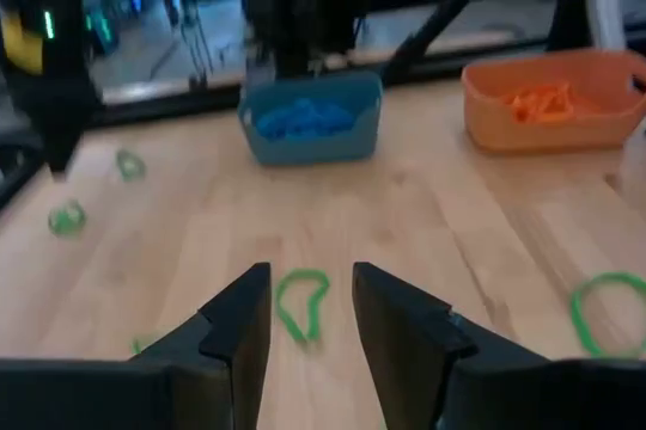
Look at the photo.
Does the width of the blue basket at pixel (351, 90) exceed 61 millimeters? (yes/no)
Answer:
Yes
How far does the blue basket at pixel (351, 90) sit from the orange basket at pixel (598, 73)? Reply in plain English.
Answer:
Straight-line distance, the orange basket at pixel (598, 73) to the blue basket at pixel (351, 90): 245 millimeters.
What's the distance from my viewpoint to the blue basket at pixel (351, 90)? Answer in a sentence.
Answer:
The blue basket at pixel (351, 90) has a depth from the camera of 452 millimeters.
